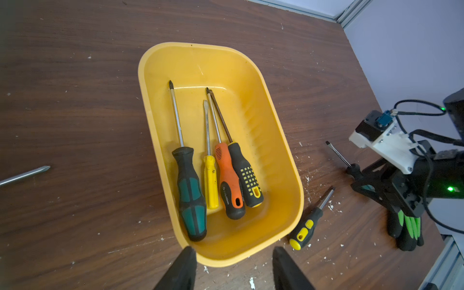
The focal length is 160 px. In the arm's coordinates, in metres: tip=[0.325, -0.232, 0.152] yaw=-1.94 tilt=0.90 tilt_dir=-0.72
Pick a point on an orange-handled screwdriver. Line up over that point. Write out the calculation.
Orange-handled screwdriver: pixel (229, 180)
Going straight down, the gripper lands at: (195, 235)
Gap right in the picture ≈ 0.040 m
Gap up in the picture ≈ 0.061 m
Picture right, in the arm's axes = (cos(yaw), sin(yaw)) = (cos(-1.94), sin(-1.94)) = (-0.361, -0.933)
Picture up, in the arm's axes = (-sin(yaw), cos(yaw)) = (0.933, -0.361)
Move = gap right × picture right + gap up × picture up = 0.040 × (-0.361, -0.933) + 0.061 × (0.933, -0.361) = (0.042, -0.059) m
New position = tip + move = (0.325, -0.232) + (0.042, -0.059) = (0.367, -0.291) m
Distance to move = √(0.042² + (-0.059)²) = 0.072 m
Lined up already (within 0.02 m)? 0.072 ≥ 0.02, so no
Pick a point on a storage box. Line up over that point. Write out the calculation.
Storage box: pixel (263, 120)
Going straight down, the gripper lands at: (195, 235)
Gap right in the picture ≈ 0.088 m
Gap up in the picture ≈ 0.149 m
Picture right, in the arm's axes = (cos(yaw), sin(yaw)) = (cos(-1.94), sin(-1.94)) = (-0.361, -0.933)
Picture up, in the arm's axes = (-sin(yaw), cos(yaw)) = (0.933, -0.361)
Move = gap right × picture right + gap up × picture up = 0.088 × (-0.361, -0.933) + 0.149 × (0.933, -0.361) = (0.107, -0.136) m
New position = tip + move = (0.325, -0.232) + (0.107, -0.136) = (0.432, -0.368) m
Distance to move = √(0.107² + (-0.136)²) = 0.173 m
Lined up already (within 0.02 m)? 0.173 ≥ 0.02, so no
